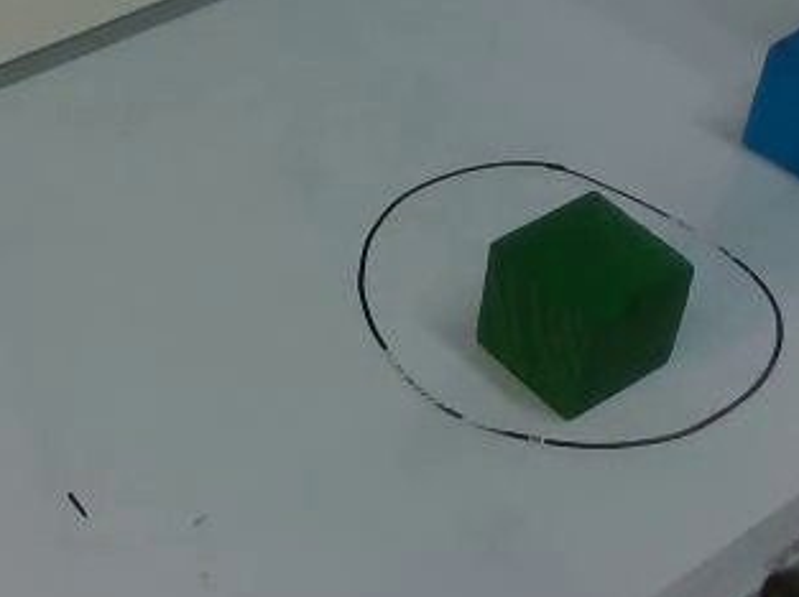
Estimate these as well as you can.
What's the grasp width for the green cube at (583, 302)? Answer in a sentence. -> I'd put it at 7.0 cm.
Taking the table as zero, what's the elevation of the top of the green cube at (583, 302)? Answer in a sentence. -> It reaches 5.6 cm.
